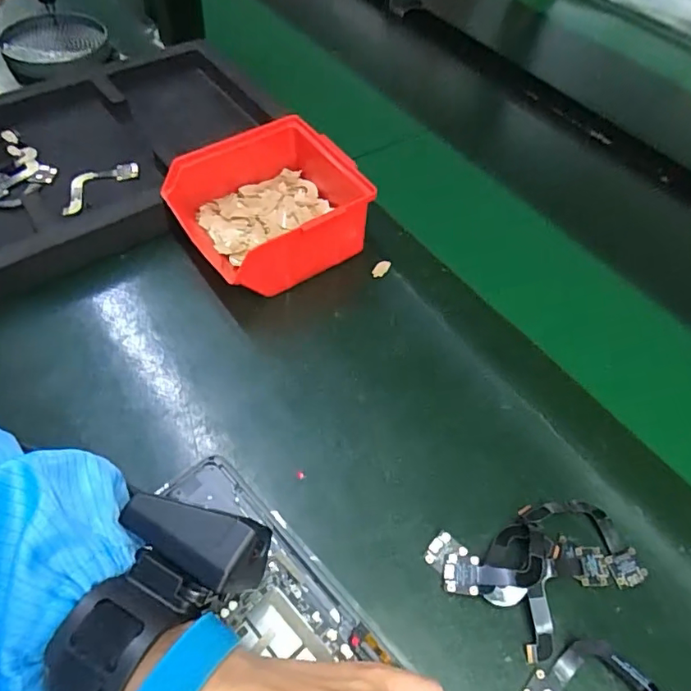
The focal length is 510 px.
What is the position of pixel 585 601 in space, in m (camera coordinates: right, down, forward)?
(0.140, 0.149, 0.300)

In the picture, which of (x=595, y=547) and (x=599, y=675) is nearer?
(x=599, y=675)

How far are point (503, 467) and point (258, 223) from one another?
27.2 centimetres

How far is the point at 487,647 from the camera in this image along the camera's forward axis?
0.938ft

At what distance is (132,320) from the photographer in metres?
0.393

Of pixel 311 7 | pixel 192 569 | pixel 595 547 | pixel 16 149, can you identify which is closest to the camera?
pixel 192 569

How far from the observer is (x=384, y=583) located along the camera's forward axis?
300 mm

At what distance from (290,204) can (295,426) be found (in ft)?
0.666

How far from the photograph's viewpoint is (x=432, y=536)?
0.316m

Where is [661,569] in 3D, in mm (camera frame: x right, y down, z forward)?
(191, 136, 311)

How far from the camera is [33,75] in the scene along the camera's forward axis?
1.887ft

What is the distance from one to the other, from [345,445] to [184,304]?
0.170 metres

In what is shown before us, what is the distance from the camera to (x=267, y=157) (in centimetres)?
44.6

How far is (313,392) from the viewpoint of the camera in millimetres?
368

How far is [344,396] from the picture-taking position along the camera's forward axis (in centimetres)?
36.7

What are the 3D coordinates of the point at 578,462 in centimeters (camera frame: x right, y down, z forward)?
(15.7, 7.9, 34.6)

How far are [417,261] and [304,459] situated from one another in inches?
8.04

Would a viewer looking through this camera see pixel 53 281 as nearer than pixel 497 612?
No

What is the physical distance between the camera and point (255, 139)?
0.428 metres

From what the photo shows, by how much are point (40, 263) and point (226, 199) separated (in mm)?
156

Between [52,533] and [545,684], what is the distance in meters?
0.259

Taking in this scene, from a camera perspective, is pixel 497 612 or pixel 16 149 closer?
pixel 497 612

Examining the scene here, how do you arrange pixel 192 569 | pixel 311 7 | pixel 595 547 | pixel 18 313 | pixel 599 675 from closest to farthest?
pixel 192 569 < pixel 599 675 < pixel 595 547 < pixel 18 313 < pixel 311 7
